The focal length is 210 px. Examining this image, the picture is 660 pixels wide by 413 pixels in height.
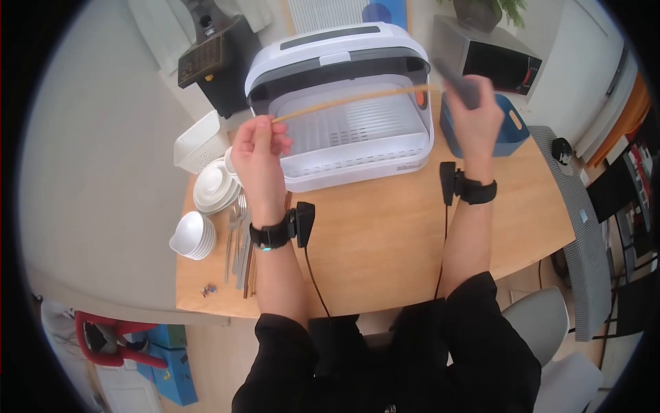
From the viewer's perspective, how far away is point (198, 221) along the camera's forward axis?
0.401 m

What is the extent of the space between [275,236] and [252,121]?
156mm

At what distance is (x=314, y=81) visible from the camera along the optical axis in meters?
0.445

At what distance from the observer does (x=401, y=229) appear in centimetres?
42.2

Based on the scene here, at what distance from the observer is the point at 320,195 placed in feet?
1.598

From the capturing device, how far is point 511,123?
42.4 centimetres

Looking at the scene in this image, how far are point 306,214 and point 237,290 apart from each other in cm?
27.4

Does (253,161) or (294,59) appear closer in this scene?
(253,161)

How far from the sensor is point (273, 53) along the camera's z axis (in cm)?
28.5

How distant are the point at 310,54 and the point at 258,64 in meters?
0.096

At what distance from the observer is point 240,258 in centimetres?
43.9

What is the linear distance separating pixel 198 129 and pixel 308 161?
0.398 metres

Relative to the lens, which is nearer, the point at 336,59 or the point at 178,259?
the point at 336,59

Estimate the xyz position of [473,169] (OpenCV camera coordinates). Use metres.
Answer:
(0.180, -0.047, 0.252)

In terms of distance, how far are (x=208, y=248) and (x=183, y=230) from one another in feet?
0.288

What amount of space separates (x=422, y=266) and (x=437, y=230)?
82 millimetres

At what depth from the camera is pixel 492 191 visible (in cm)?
26.2

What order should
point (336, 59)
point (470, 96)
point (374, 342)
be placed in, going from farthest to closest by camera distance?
point (374, 342)
point (336, 59)
point (470, 96)

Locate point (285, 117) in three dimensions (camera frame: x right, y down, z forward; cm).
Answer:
(-7.5, -11.1, 25.2)

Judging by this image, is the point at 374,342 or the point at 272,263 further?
the point at 374,342

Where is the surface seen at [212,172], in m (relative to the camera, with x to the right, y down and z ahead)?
(-0.378, -0.091, 0.518)

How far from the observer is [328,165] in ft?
1.538

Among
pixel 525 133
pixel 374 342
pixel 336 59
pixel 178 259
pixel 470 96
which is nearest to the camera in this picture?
pixel 470 96
